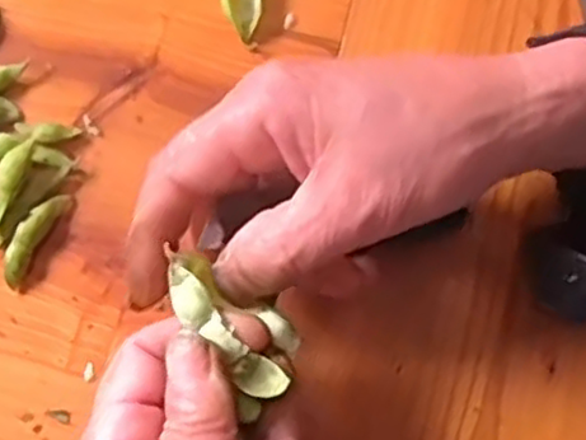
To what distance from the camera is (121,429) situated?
0.243m

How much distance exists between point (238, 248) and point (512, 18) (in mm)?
177

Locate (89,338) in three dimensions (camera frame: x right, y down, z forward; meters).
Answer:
(-0.076, 0.044, 0.309)

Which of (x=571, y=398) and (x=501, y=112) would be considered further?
(x=571, y=398)

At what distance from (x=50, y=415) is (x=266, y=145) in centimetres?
12.8

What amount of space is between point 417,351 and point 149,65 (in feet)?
0.511

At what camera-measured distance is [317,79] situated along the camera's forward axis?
25.8 centimetres

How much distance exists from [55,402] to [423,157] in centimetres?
15.9

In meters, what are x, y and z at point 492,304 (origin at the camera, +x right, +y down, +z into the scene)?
(0.075, 0.031, 0.327)

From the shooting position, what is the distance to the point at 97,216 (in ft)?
1.050

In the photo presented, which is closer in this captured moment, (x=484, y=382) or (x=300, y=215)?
(x=300, y=215)

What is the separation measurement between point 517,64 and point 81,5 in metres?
0.183

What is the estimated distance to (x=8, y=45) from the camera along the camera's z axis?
336 millimetres

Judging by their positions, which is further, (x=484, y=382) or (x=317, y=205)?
(x=484, y=382)

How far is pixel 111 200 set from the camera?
32.2 cm

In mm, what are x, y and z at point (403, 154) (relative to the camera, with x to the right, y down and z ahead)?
(33, -20, 252)

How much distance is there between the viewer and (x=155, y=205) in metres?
0.266

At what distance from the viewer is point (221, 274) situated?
271 mm

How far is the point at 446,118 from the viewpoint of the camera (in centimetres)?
25.3

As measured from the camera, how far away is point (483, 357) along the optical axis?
12.70 inches
